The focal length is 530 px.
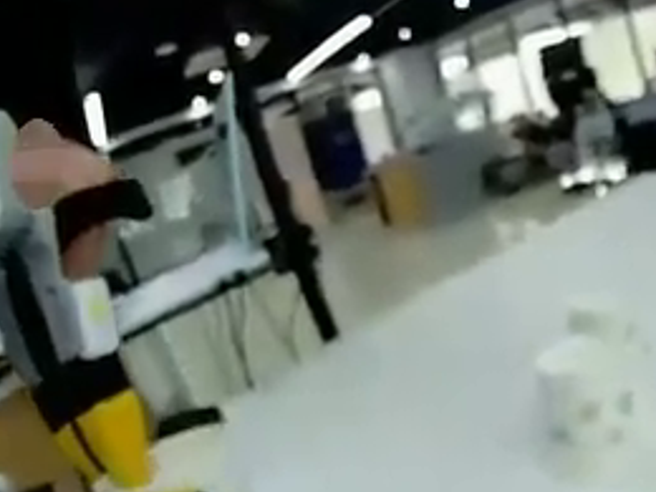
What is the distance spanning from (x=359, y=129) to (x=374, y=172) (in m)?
0.495

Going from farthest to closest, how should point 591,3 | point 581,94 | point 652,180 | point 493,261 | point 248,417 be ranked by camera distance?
point 591,3
point 581,94
point 652,180
point 493,261
point 248,417

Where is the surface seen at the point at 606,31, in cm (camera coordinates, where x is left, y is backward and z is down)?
(-279.0, -481.0, -235.8)

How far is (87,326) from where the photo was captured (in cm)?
21.2

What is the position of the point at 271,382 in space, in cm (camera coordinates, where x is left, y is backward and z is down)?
(8.3, -70.8, 17.9)

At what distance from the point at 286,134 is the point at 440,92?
178.8 cm

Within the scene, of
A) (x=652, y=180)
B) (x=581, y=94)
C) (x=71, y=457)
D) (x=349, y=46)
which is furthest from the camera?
(x=349, y=46)

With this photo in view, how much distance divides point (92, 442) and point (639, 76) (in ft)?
19.193

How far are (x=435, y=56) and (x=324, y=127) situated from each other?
1476 mm

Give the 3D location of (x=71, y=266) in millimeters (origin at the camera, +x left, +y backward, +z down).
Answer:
(116, -219, 7)

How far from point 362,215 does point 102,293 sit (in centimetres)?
578.5

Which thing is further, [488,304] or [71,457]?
[488,304]

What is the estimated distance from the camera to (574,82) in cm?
440.2

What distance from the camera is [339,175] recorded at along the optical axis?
19.227 feet

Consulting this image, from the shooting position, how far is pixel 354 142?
18.859ft

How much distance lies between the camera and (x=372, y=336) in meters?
0.724

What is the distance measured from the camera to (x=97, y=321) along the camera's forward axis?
0.704 feet

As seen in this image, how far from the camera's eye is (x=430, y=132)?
5522 mm

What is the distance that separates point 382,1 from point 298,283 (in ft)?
16.753

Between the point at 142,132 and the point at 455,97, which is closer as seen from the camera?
the point at 455,97

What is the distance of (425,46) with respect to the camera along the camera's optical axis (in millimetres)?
5745

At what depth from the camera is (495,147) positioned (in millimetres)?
5279

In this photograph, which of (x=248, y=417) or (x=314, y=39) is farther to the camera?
(x=314, y=39)
